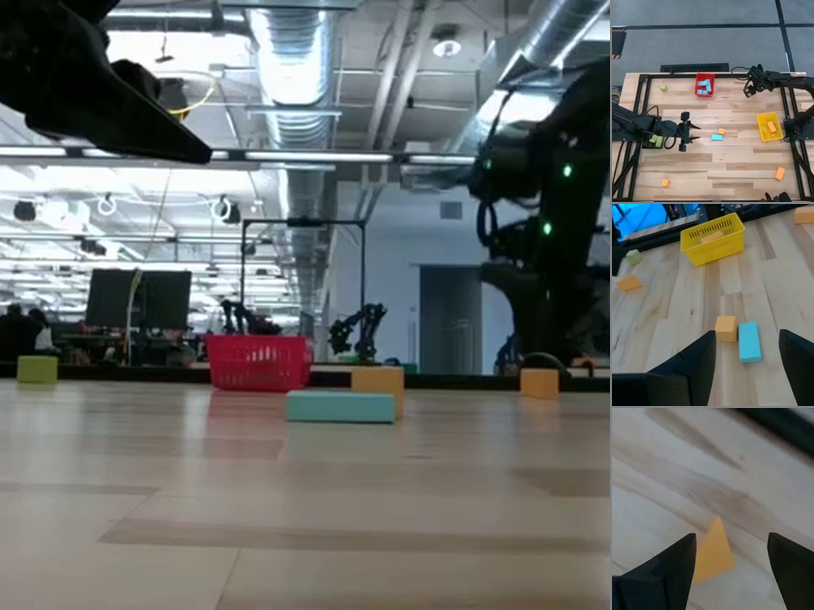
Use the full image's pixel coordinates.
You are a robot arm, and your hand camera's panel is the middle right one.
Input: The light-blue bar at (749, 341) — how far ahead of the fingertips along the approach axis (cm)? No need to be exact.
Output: Estimated 13 cm.
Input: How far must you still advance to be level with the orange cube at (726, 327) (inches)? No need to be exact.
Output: Around 6 in to go.
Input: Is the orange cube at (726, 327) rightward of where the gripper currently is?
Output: No
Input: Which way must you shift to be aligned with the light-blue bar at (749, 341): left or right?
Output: Right, that's it.
